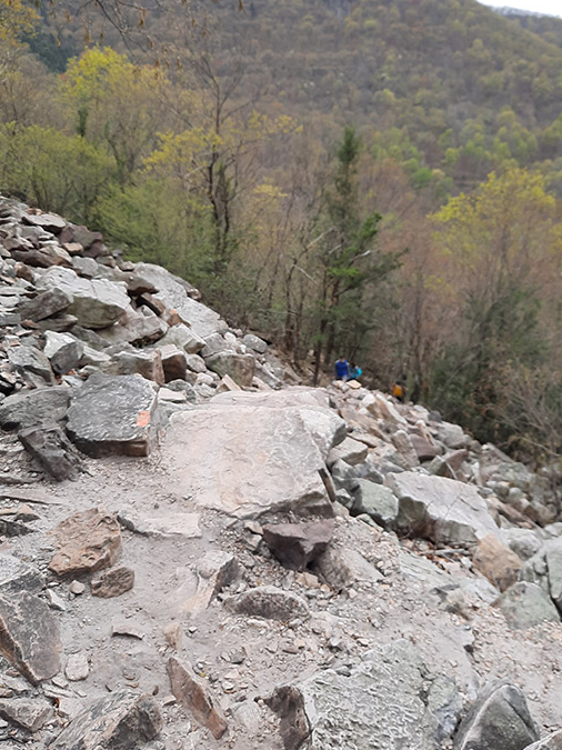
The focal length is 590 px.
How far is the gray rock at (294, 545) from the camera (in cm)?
324.8
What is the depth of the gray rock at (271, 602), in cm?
273.6
